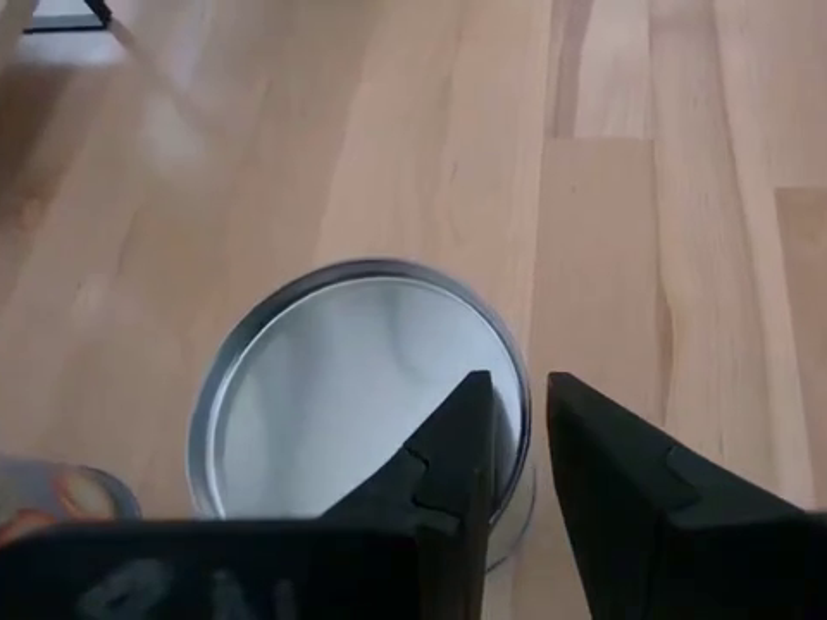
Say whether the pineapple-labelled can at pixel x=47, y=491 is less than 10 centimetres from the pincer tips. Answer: no
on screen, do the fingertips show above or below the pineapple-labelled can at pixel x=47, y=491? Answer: above
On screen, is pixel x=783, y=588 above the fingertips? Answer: no
